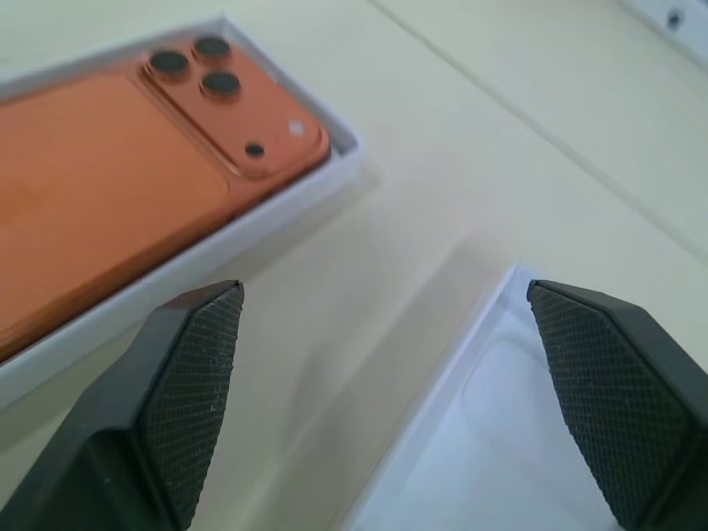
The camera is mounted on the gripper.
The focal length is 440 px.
> Work out which of the spot at pixel [318, 472] and the spot at pixel [465, 89] is closer to the camera.
spot at pixel [318, 472]
> Range to the spot at pixel [151, 293] in inches?
5.5
> Tell me the distance from the viewpoint to the spot at pixel [226, 132]. (in inches)
6.4
> Find the depth of the spot at pixel [570, 143]. (in inches)
9.7
> what is distance of the spot at pixel [60, 334] to the camera
(in inches)
4.7
> What is the Euclidean distance between the spot at pixel [570, 143] and the spot at pixel [312, 332] in inches?
7.5
